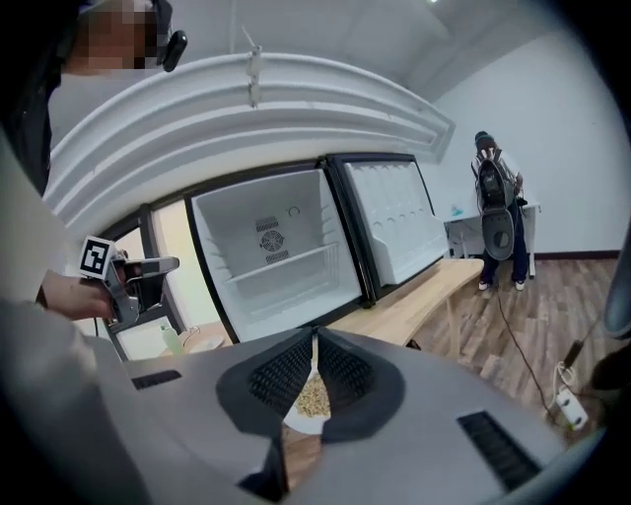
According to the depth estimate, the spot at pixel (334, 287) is 58 cm from the camera.
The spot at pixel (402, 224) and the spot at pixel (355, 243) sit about 19 cm from each other.
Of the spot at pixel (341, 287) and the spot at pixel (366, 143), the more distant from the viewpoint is the spot at pixel (366, 143).
